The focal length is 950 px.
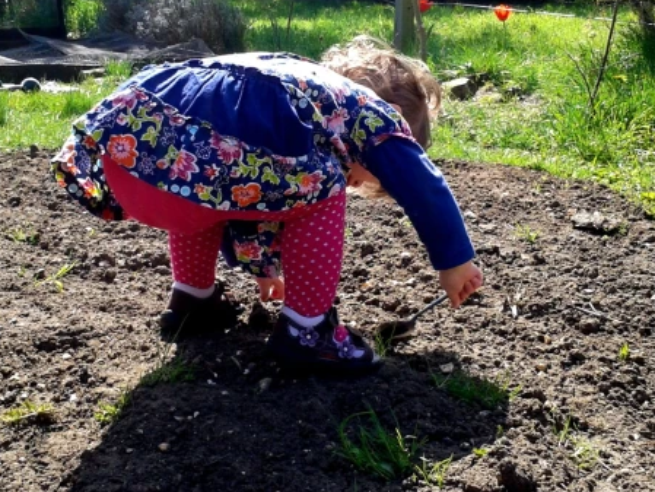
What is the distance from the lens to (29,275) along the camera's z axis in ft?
10.8

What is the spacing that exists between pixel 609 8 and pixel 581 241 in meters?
5.43

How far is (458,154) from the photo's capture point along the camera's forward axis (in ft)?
16.2

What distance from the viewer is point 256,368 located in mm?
2611

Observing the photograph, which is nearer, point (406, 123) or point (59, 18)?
point (406, 123)

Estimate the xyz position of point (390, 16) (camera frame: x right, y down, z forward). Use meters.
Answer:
(0.78, -2.86, 11.81)

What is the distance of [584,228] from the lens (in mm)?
3728

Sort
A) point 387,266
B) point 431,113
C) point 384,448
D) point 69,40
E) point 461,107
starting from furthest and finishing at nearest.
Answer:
point 69,40 > point 461,107 > point 387,266 > point 431,113 > point 384,448

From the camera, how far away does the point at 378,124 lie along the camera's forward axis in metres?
2.27

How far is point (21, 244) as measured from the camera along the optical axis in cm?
354

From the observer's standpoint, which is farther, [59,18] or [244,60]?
[59,18]

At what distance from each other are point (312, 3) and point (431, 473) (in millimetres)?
13330

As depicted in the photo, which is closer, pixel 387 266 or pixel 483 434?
pixel 483 434

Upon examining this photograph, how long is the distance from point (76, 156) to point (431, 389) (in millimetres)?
1135

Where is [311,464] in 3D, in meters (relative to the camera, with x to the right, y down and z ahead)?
(-0.04, 0.49, 2.19)

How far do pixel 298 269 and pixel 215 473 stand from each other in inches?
21.7

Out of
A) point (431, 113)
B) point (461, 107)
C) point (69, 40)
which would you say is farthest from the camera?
point (69, 40)

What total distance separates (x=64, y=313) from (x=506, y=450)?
1.45 m

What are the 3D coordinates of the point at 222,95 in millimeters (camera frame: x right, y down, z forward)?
(-256, -365, 2296)

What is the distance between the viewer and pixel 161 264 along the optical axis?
3.42 meters

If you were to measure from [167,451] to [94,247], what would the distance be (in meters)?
1.47

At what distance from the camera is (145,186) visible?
2.36m

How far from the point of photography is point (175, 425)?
7.63 feet
